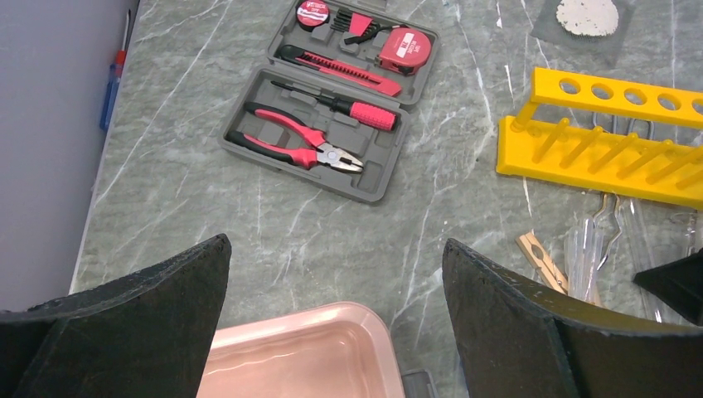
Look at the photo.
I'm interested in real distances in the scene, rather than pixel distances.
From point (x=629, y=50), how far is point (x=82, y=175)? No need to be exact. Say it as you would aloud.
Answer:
seventy-four centimetres
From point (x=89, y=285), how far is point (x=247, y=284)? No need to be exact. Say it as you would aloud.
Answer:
seventeen centimetres
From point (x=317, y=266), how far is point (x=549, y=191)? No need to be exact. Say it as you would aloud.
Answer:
twenty-nine centimetres
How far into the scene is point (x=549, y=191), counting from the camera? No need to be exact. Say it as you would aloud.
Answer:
forty-two centimetres
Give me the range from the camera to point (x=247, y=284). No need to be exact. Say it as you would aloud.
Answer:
thirty-eight centimetres
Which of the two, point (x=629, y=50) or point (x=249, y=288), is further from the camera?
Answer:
point (x=629, y=50)
